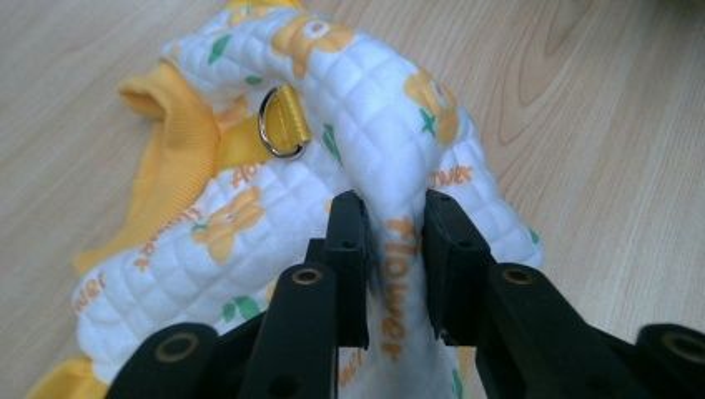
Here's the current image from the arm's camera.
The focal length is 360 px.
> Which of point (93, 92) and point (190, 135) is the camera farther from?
point (93, 92)
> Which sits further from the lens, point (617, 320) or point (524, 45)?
point (524, 45)
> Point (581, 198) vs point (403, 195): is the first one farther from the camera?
yes
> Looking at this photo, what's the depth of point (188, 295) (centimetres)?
10.3 centimetres
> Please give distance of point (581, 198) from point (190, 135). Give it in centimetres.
18.6 centimetres
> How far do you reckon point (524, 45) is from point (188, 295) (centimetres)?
21.6 centimetres
